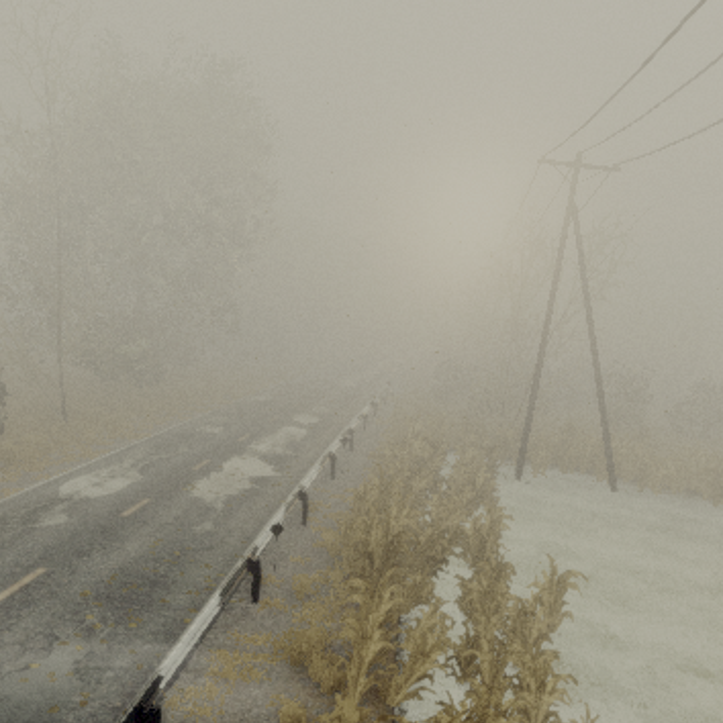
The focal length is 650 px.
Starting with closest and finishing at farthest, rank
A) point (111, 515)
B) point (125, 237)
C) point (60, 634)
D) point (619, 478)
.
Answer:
point (60, 634)
point (111, 515)
point (619, 478)
point (125, 237)

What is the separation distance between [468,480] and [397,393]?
92.2ft

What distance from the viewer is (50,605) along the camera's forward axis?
451 inches

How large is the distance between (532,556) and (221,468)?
1052 centimetres

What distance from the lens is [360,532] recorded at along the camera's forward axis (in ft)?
43.0

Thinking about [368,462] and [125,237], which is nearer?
[368,462]

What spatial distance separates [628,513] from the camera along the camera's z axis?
2305 centimetres

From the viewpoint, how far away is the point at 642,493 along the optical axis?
84.6 ft

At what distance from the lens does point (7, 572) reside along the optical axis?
41.5 ft

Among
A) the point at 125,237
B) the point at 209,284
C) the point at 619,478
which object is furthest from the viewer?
the point at 209,284

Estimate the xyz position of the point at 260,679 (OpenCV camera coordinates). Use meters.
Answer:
(-1.65, 5.18, 10.16)

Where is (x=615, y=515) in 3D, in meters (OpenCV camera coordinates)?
(8.97, 5.53, 22.71)

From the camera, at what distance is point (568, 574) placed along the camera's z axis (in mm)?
12948

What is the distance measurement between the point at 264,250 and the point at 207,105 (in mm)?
26214

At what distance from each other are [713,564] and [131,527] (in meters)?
16.4

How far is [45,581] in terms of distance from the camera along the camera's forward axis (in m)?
12.4

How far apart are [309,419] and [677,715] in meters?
23.7

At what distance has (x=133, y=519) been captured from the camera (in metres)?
16.3

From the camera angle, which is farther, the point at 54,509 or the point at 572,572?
the point at 54,509

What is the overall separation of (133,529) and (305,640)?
6.81 m

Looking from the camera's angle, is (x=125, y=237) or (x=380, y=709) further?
(x=125, y=237)
